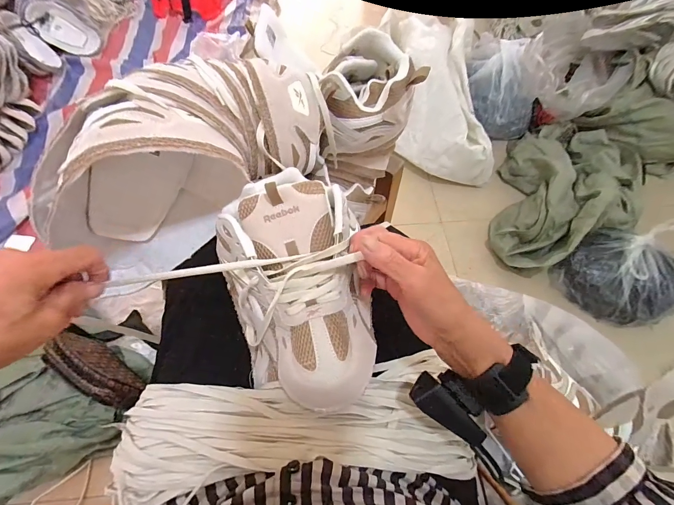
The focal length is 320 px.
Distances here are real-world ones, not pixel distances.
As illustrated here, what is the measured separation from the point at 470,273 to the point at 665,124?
0.809m

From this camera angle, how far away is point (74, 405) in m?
0.728

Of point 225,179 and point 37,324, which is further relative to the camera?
point 225,179

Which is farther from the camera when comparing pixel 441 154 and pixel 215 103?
pixel 441 154

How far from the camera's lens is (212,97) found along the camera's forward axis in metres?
0.320

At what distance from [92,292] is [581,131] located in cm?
137.6

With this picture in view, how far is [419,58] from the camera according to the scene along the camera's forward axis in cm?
101.0

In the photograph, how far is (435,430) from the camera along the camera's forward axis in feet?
1.072

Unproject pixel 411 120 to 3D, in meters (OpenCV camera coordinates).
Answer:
(0.247, -0.440, 1.082)

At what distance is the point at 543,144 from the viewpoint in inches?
39.97

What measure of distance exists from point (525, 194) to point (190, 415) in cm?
108.5

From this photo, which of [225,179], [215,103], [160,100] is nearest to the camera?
[160,100]

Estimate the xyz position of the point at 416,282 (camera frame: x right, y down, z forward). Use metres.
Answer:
(0.062, 0.023, 0.254)

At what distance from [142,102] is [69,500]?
0.852 meters

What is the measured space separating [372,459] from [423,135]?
98.8 cm

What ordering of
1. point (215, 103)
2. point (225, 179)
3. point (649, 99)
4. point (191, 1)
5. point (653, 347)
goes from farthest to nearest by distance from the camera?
point (191, 1) → point (649, 99) → point (653, 347) → point (225, 179) → point (215, 103)

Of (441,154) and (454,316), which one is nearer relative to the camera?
(454,316)

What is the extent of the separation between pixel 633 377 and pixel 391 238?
61.0 centimetres

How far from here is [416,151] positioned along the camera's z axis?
3.569ft

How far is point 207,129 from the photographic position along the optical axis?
12.17 inches

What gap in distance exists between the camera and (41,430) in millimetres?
714

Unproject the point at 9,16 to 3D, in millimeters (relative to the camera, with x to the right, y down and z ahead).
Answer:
(-1255, -907, 1244)

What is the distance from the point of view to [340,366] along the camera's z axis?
0.288 metres
